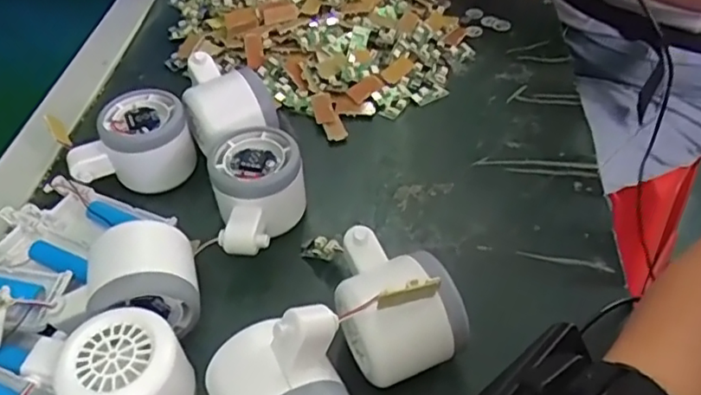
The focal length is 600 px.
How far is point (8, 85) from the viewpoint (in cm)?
73.2

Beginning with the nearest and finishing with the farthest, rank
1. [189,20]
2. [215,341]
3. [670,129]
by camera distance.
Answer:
1. [215,341]
2. [189,20]
3. [670,129]

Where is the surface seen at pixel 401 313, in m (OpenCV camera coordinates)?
(0.025, 0.057, 0.296)

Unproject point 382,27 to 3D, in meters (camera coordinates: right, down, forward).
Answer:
(0.029, -0.151, 0.535)

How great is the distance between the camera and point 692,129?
0.740m

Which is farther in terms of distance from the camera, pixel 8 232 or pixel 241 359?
pixel 8 232

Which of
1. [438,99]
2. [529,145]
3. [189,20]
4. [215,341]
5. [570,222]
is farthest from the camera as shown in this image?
[189,20]

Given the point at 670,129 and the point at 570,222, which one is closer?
the point at 570,222

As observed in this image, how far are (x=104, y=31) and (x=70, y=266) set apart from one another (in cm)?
30.1

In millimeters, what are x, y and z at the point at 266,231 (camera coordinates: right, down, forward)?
(-53, 22, 384)

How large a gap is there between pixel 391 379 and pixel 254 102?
21.8cm

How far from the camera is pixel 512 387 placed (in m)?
0.288

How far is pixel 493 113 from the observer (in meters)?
0.476

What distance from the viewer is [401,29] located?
0.540 metres

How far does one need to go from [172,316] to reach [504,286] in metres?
0.199

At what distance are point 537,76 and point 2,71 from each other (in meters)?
0.619

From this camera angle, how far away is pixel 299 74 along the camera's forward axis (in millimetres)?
504

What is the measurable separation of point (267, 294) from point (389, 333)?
0.363ft

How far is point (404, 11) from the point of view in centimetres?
55.7

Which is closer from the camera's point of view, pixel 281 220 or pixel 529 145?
pixel 281 220

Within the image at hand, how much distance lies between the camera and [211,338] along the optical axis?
1.193ft

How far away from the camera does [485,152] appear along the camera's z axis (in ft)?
1.447

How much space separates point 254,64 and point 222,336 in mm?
255
